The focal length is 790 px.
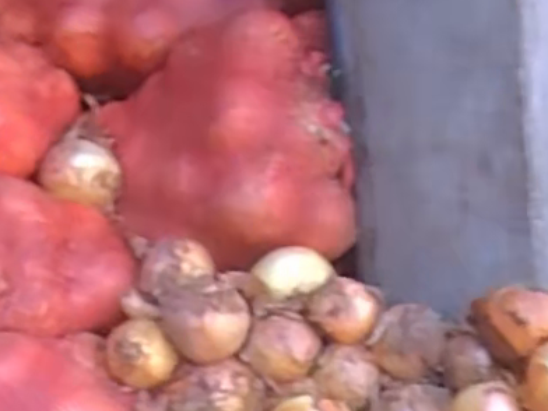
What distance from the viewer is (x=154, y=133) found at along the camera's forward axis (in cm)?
104.3

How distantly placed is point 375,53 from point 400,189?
0.162 m

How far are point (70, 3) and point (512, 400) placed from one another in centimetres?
77.9

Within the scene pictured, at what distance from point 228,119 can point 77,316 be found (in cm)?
27.5

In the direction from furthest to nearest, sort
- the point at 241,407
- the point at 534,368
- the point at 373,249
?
the point at 373,249
the point at 241,407
the point at 534,368

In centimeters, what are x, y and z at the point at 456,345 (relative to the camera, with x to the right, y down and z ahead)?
(19.9, 15.3, 84.2)

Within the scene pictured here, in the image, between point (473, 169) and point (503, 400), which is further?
point (473, 169)

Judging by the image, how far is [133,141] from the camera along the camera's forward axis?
3.464ft

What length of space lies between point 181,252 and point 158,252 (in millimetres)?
25

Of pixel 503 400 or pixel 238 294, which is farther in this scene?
pixel 238 294

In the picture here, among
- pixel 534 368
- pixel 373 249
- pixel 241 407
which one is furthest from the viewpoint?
pixel 373 249

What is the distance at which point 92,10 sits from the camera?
3.641 ft

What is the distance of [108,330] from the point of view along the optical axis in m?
0.897

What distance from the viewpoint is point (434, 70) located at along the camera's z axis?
2.927ft

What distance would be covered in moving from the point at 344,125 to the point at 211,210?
0.189 meters

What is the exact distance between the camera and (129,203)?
1.062 meters

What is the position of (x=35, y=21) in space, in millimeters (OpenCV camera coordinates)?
(-316, -247, 1110)

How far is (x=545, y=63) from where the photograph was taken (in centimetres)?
90.7

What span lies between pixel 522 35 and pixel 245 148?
1.092ft

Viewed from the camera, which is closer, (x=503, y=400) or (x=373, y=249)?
(x=503, y=400)

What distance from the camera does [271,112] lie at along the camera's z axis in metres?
0.929

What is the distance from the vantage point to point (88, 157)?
1.004 m

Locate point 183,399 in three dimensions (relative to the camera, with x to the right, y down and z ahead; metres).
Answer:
(-0.092, 0.202, 0.836)
